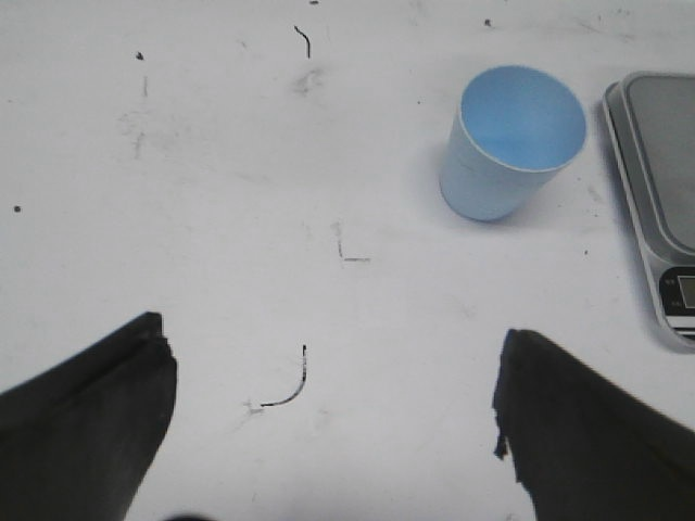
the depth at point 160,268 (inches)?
Estimated at 13.1 inches.
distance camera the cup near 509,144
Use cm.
Looks like 37.3 centimeters.
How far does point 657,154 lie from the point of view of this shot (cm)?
I'd say 35.9 centimeters.
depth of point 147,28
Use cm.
Somewhere near 41.6 centimeters.
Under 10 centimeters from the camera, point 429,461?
no
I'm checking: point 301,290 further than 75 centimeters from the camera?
no
